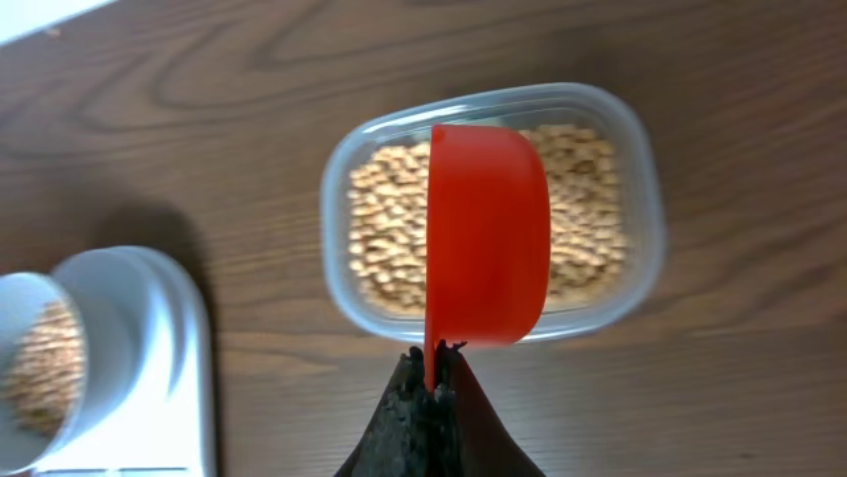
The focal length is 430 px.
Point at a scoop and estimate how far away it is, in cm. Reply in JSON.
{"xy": [490, 199], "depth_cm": 9.5}
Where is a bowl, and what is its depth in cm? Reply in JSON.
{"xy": [560, 104], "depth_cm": 20.7}
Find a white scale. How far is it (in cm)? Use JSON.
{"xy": [151, 441], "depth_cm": 30.1}
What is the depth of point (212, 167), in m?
0.342
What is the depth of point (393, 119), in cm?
22.2
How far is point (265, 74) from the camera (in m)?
0.338
